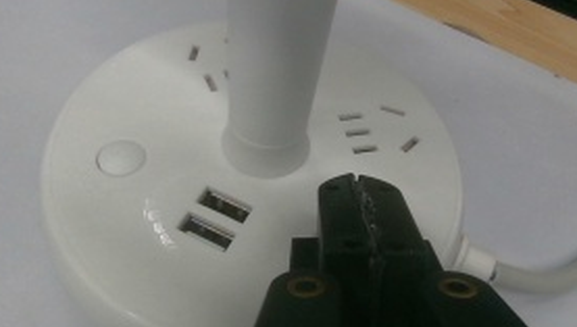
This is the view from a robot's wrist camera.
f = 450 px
Q: the depth at the spot at (x=121, y=300)? No need to be exact. Spell it out.
A: Ten centimetres.
Q: Is the spot at (x=490, y=98) at less than 30 centimetres from the camera?
A: Yes.
Q: Estimate the distance between the camera and the spot at (x=380, y=305). No need to be exact. Spell it out.
A: Seven centimetres.
Q: Could you estimate how far the spot at (x=507, y=219) is from the camera? No need to be exact. Spell it out.
A: Sixteen centimetres.
Q: Tell me the distance between the camera and the spot at (x=151, y=19). No need to be exact. Spell it out.
A: Twenty centimetres.
Q: If I'm looking through this camera, how far away is the spot at (x=138, y=273)? No need to be exact. Spell it out.
A: Ten centimetres.
